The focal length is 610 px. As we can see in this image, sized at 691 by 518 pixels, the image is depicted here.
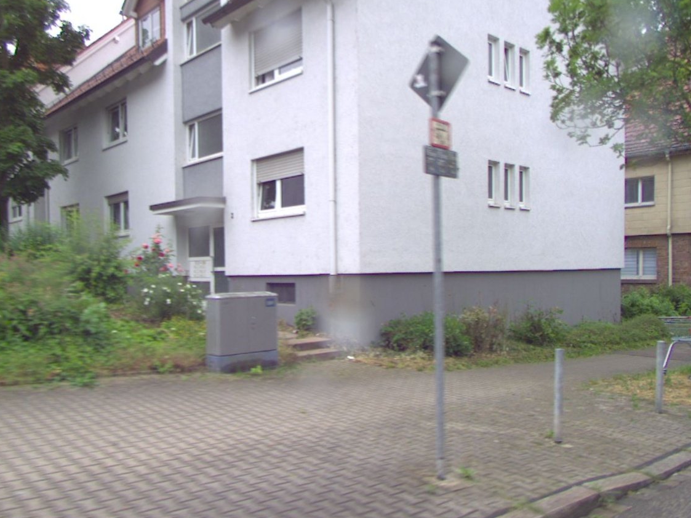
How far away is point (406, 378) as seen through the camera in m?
9.09

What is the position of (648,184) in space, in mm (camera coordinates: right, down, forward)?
(11412, -2706, 25353)

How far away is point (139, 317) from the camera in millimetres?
10798

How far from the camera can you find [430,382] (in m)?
8.87

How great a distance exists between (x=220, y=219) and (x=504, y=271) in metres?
6.77

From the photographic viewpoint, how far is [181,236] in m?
15.6

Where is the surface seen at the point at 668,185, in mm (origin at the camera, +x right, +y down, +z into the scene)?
(11742, -2569, 24559)

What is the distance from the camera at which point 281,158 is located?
12.8 m

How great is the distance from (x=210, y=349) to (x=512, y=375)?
4.73m

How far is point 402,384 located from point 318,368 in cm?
148

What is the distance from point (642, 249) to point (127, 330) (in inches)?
877

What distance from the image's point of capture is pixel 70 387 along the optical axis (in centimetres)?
668

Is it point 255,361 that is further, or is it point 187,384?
point 255,361

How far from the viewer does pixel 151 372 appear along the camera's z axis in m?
7.94

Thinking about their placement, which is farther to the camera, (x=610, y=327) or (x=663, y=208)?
(x=663, y=208)

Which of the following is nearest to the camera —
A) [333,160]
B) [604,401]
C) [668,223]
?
[604,401]

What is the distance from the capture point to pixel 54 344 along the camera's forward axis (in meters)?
7.58

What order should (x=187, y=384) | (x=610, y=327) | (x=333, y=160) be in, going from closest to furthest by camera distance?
(x=187, y=384), (x=333, y=160), (x=610, y=327)

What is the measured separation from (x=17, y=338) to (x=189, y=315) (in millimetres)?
3732

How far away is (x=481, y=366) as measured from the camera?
428 inches

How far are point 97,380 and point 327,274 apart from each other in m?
5.53

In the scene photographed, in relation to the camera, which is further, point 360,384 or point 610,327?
point 610,327

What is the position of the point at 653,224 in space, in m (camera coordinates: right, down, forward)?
(11.38, -1.21, 24.88)
